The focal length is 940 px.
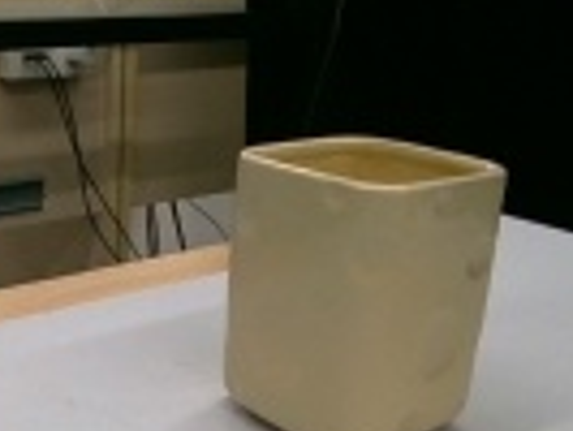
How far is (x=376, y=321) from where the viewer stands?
1.132 ft

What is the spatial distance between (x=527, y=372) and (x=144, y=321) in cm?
19.0

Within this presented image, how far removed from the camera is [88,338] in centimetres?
46.5

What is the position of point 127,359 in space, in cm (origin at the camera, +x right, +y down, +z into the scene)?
(-7.6, 6.9, 44.2)

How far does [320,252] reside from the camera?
0.347 metres

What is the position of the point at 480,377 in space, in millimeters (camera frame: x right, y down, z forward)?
(89, 77, 461)

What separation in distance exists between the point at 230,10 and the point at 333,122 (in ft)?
0.948

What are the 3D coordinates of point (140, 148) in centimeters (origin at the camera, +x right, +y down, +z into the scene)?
(-26.9, -12.2, 171.6)

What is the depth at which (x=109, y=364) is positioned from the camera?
43.6 centimetres

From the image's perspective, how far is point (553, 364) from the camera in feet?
1.588

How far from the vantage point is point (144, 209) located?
1776 millimetres

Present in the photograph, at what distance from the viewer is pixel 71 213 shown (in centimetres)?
167.8

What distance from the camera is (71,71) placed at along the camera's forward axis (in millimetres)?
1597

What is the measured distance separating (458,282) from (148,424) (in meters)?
0.134

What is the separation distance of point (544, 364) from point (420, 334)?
147mm

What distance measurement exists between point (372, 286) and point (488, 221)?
5.8 cm

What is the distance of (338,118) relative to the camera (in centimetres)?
142.5

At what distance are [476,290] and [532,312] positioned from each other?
18.5 centimetres
